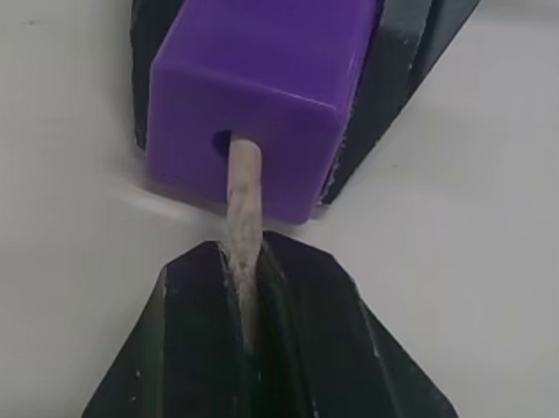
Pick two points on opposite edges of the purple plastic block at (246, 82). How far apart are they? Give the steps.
Physical size: about 2.7 cm
Opposite edges: (157, 57), (348, 112)
Apparent size = sqrt((348 - 157)^2 + (112 - 57)^2) = 199 px
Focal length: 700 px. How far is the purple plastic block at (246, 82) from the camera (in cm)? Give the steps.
Depth = focal length * physical size / apparent size = 700 * 2.7 / 199 = 9.5 cm
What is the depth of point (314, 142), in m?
0.098
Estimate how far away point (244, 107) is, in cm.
9.7
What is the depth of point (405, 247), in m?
0.112
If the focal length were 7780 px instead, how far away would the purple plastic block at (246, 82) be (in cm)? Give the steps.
Depth = focal length * physical size / apparent size = 7780 * 2.7 / 199 = 105.6 cm
